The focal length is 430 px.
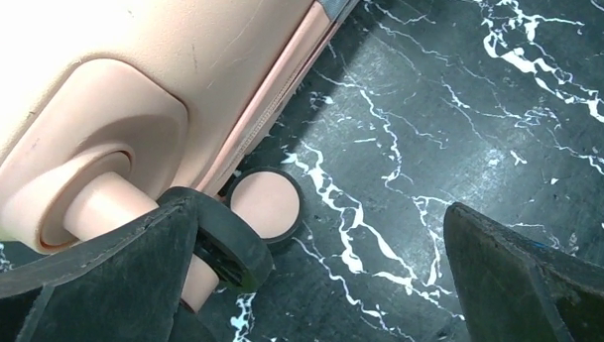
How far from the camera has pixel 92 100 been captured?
0.503ft

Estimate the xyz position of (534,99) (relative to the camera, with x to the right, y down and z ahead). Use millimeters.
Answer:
(196, -60, 348)

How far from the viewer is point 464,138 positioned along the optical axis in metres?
0.346

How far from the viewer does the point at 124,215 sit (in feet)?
0.529

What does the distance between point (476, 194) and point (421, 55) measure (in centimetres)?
12.5

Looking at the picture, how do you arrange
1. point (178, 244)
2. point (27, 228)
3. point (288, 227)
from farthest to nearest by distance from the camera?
point (288, 227), point (27, 228), point (178, 244)

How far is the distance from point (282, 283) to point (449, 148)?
0.173 meters

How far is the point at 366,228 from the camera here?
34.1 centimetres

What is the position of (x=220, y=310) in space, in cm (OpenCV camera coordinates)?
(-6.2, 10.8, 33.6)

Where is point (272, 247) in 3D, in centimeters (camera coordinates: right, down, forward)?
(-2.3, 6.0, 34.0)

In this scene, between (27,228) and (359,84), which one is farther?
(359,84)

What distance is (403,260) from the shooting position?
13.29 inches

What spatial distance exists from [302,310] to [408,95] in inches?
7.59

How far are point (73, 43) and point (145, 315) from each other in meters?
0.095

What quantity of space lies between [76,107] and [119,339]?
0.088m

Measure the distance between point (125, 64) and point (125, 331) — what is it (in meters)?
0.096

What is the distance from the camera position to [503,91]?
1.146 feet

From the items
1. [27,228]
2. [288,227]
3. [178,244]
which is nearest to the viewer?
[178,244]

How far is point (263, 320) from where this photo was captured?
0.335 metres

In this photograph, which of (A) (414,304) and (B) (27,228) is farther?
(A) (414,304)

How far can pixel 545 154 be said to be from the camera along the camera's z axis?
344 millimetres

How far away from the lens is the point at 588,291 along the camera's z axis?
6.9cm

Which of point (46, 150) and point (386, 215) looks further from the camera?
point (386, 215)
